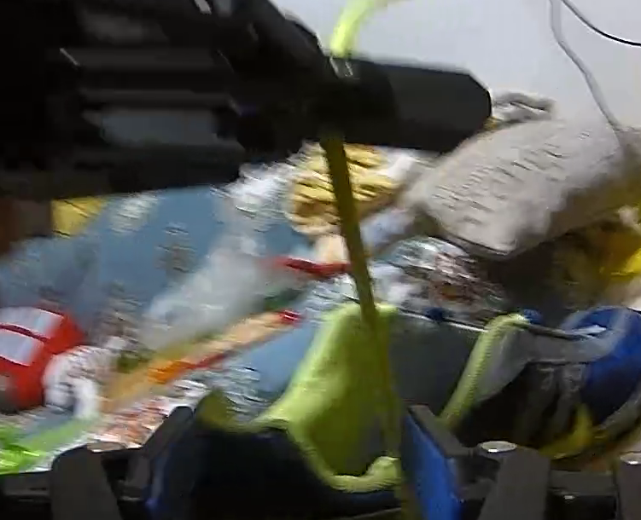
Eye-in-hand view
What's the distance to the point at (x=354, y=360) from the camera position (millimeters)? ~275 millimeters
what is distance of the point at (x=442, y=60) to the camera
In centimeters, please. ~114.2 centimeters
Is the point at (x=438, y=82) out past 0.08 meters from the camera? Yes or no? yes
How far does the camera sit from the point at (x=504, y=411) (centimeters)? ~21.0 centimeters
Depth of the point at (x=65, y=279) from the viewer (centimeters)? ~141.2 centimeters
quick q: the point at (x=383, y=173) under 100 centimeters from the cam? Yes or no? yes
